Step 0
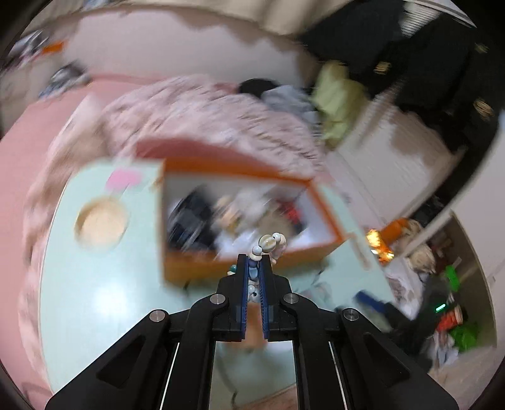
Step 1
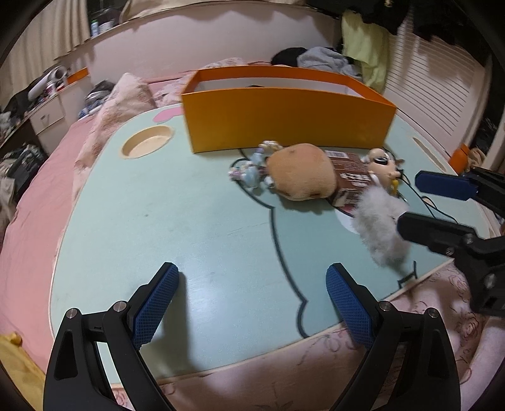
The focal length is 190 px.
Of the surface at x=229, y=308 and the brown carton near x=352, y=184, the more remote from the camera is the brown carton near x=352, y=184.
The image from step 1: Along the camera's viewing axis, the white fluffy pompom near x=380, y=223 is 11.0 cm out.
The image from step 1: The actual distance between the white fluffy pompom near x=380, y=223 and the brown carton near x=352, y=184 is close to 4.1 cm.
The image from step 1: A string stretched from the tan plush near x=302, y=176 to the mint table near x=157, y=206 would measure 11.7 cm.
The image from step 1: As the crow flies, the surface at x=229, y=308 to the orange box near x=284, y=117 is 16.6 cm.
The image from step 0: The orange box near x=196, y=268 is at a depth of 17.0 cm.
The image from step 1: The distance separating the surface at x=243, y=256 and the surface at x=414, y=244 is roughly 14.8 cm.
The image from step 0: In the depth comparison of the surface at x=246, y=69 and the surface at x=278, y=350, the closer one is the surface at x=278, y=350.
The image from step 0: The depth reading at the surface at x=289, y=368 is 17.3 cm.
